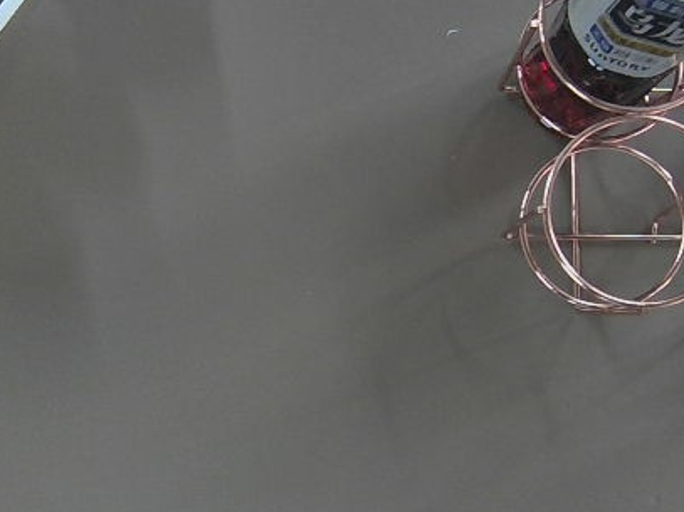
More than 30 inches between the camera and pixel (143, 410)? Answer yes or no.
no
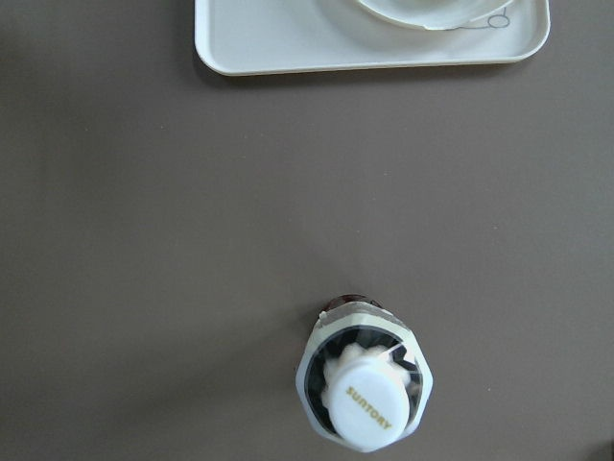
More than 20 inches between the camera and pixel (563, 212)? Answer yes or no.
no
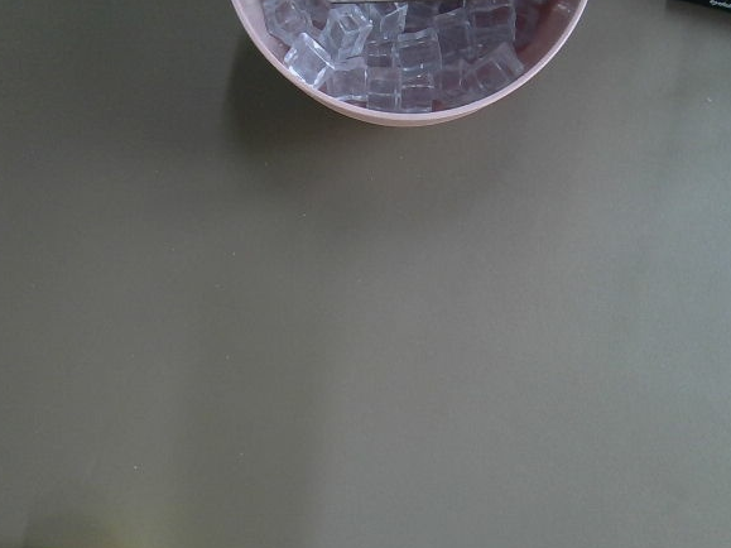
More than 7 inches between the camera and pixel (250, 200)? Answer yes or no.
yes
